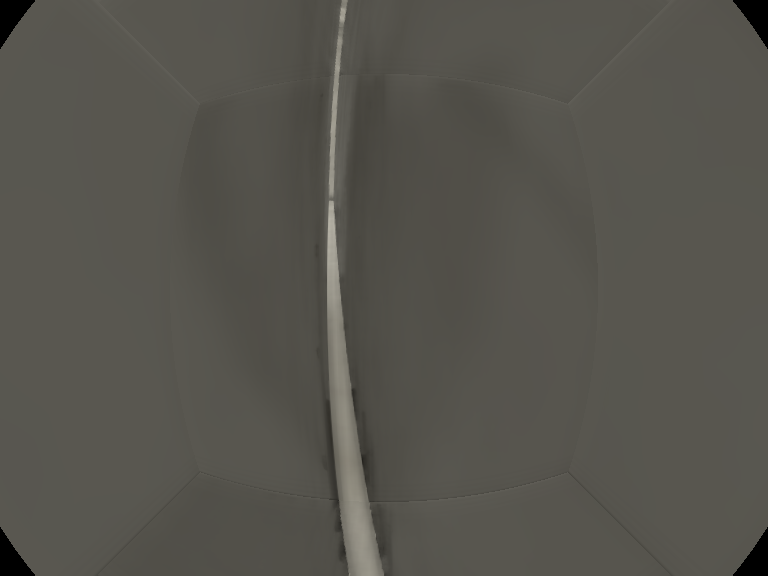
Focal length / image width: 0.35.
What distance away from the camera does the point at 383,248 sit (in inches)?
10.73

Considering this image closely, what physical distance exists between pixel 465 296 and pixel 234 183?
3.62 inches

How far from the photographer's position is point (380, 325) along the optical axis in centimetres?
30.3

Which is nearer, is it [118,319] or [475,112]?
[118,319]

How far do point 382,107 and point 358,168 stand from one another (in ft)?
0.808

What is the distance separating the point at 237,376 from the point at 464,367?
0.086m

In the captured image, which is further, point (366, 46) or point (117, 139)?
point (366, 46)

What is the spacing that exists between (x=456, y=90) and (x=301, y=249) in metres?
0.188

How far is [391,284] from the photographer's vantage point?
9.51 inches

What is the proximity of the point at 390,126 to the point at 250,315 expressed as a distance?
0.714 feet

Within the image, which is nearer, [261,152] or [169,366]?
[169,366]

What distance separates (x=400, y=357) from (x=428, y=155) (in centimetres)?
15.2

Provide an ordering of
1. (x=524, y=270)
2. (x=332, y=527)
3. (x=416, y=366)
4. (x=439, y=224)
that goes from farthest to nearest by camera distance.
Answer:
(x=332, y=527) → (x=416, y=366) → (x=439, y=224) → (x=524, y=270)

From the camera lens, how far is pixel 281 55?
89 millimetres

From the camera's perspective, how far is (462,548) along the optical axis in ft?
0.296

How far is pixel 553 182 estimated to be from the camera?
5.5cm

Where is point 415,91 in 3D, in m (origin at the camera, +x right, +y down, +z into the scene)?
(0.021, -0.131, 0.148)

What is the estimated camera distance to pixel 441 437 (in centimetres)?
13.0

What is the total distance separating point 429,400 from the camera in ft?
0.491

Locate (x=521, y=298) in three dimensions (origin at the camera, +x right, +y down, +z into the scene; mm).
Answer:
(40, 3, 72)

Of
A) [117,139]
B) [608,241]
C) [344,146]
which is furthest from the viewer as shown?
[344,146]

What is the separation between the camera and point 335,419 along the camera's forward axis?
32.12 inches

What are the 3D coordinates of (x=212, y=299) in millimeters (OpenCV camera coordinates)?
(-38, 3, 52)
